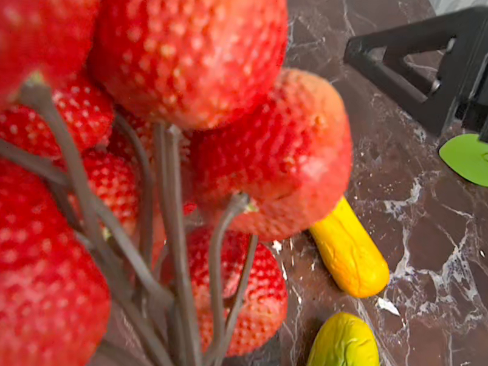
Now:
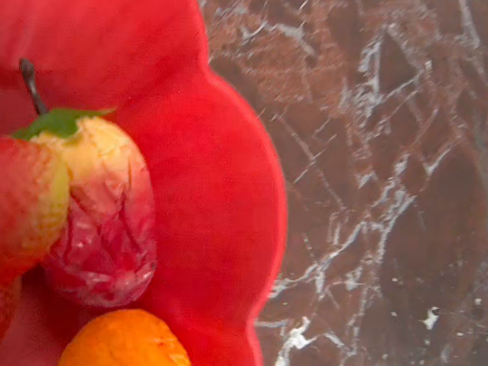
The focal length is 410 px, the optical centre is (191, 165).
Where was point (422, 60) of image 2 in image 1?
[319, 36]
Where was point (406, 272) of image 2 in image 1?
hidden
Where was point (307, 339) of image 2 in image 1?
hidden
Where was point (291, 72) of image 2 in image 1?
hidden
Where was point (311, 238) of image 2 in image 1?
hidden
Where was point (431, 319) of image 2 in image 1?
hidden
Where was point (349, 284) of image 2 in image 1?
hidden
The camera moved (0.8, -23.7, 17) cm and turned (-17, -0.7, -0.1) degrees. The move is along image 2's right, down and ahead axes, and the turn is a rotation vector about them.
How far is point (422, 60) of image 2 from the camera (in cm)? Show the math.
Same point in image 1: (319, 36)
Lens distortion: small, but non-square pixels can throw off triangulation
Estimated depth ≈ 29.7 cm
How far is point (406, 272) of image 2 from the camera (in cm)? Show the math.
Same point in image 1: hidden, so can't triangulate
Estimated depth ≈ 25.4 cm
